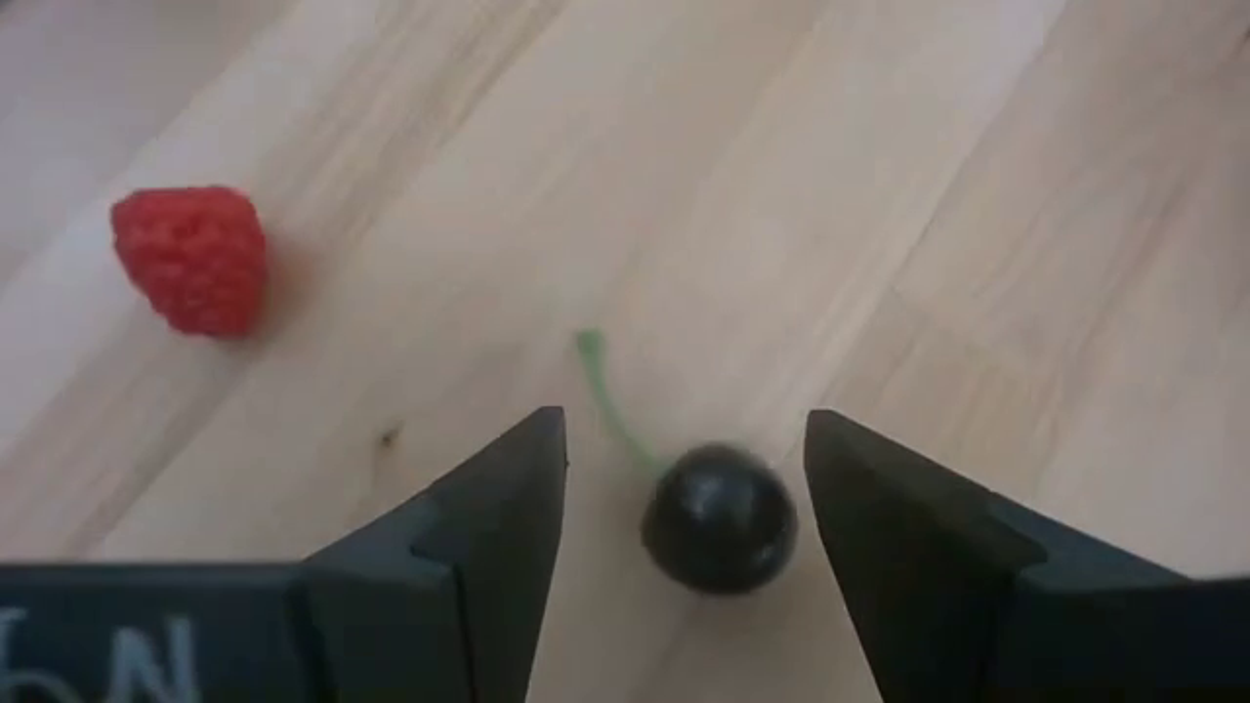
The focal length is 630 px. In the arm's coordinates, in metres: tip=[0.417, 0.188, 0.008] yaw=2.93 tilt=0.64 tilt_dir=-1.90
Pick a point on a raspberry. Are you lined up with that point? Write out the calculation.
Raspberry: at (190, 258)
Going straight down, the gripper lands at: (676, 461)
Error right in the picture ≈ -0.084 m
Error up in the picture ≈ 0.030 m
Picture right, in the arm's axes = (cos(yaw), sin(yaw)) = (cos(2.93), sin(2.93)) = (-0.978, 0.210)
Picture up, in the arm's axes = (-sin(yaw), cos(yaw)) = (-0.210, -0.978)
Move = error right × picture right + error up × picture up = -0.084 × (-0.978, 0.210) + 0.030 × (-0.210, -0.978) = (0.076, -0.047) m
Target = tip + move = (0.417, 0.188) + (0.076, -0.047) = (0.493, 0.141) m
Distance to move = √(0.076² + (-0.047)²) = 0.089 m
Lined up (within 0.02 m)? 0.089 ≥ 0.02, so no
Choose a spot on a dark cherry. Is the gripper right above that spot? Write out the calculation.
Dark cherry: at (721, 518)
Going straight down, the gripper lands at: (676, 461)
Error right in the picture ≈ 0.006 m
Error up in the picture ≈ -0.011 m
Picture right, in the arm's axes = (cos(yaw), sin(yaw)) = (cos(2.93), sin(2.93)) = (-0.978, 0.210)
Picture up, in the arm's axes = (-sin(yaw), cos(yaw)) = (-0.210, -0.978)
Move = error right × picture right + error up × picture up = 0.006 × (-0.978, 0.210) + (-0.011) × (-0.210, -0.978) = (-0.004, 0.012) m
Target = tip + move = (0.417, 0.188) + (-0.004, 0.012) = (0.413, 0.200) m
Distance to move = √((-0.004)² + 0.012²) = 0.013 m
Lined up (within 0.02 m)? 0.013 < 0.02, so yes
